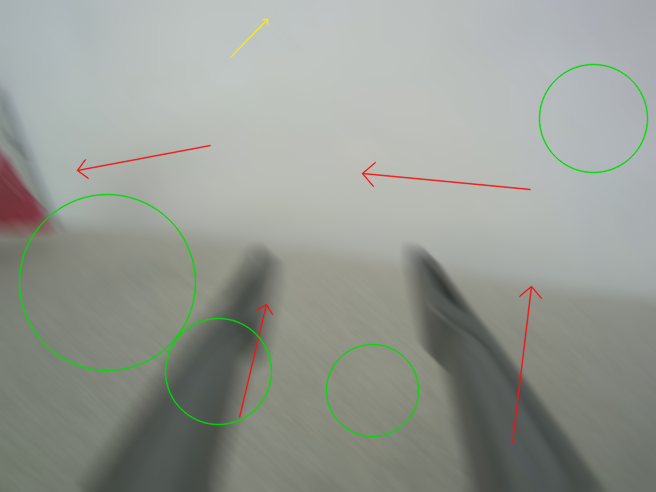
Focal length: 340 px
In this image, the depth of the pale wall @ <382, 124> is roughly 477 millimeters.
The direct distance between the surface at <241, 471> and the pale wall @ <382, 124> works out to 440 millimeters.
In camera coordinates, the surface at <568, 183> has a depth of 428 millimeters.
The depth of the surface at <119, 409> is 210 millimeters.
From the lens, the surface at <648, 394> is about 206 millimeters away.
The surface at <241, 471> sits 175 millimeters from the camera.
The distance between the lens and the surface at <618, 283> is 457 millimeters.
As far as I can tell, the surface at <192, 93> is 557 millimeters from the camera.
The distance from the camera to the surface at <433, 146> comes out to 467 millimeters.
